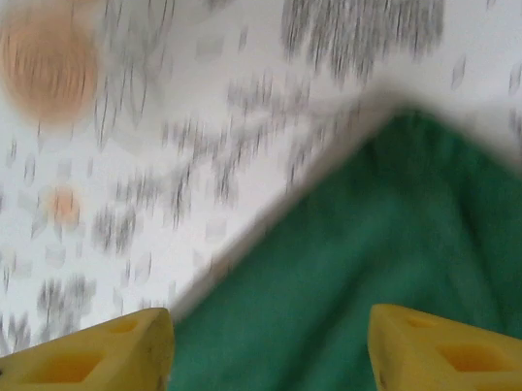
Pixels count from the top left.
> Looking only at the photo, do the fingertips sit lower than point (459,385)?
No.
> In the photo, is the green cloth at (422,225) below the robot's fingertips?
No.
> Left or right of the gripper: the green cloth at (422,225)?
right
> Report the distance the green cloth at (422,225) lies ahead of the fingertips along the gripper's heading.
3.2cm forward.
